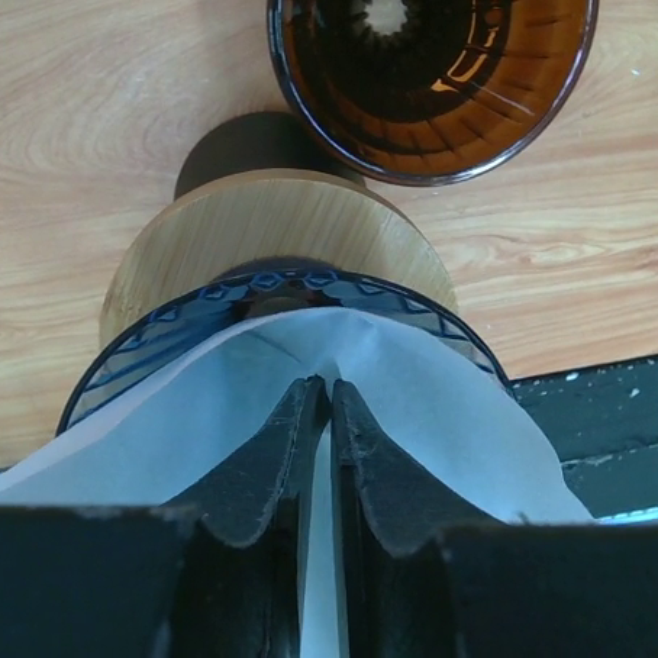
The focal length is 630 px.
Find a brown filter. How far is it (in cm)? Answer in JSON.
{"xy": [429, 50], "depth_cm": 25.9}
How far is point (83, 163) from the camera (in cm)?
28.4
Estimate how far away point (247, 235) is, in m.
0.156
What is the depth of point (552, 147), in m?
0.303
